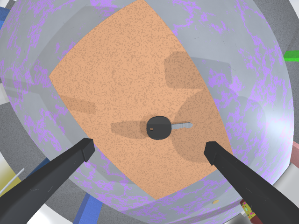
From the wrist cam's viewpoint, getting the tool on the coin means going down.
The alignment correction needed for the key in the end effector's frame is 0.6 in to the right and 0.1 in up.
From the viewpoint of this photo, the coin is 9.3 in away.
For alignment with the coin, the direction of travel is right.
In camera coordinates, the key has a depth of 5.0 in.
